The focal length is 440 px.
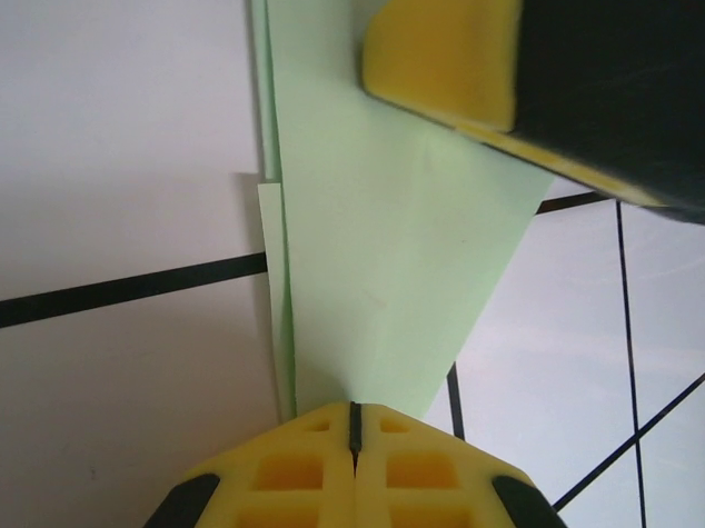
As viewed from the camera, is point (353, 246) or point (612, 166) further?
point (353, 246)

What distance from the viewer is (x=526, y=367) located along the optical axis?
13.6cm

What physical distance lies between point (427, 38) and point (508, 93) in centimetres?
2.0

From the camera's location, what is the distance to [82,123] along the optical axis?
0.228ft

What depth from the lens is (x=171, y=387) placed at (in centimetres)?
7.7

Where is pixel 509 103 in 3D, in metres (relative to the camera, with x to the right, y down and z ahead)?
(0.024, -0.025, 0.068)

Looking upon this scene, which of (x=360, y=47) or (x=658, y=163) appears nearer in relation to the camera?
(x=658, y=163)

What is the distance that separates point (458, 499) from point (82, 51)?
88mm

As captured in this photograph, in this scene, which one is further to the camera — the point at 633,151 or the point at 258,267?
the point at 258,267

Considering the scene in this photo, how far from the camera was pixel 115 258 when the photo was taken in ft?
0.24

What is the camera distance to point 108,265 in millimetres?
72

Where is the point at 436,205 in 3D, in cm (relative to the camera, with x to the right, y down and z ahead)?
(2.2, -1.5, 11.3)

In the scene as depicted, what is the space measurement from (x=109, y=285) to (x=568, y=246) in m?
0.14

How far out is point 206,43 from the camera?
80 millimetres

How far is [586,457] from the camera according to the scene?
15.7cm

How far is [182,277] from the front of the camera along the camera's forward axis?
0.08 meters

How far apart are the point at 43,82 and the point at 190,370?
0.05 metres

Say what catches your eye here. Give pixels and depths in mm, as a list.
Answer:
- paper (386, 241): 104 mm
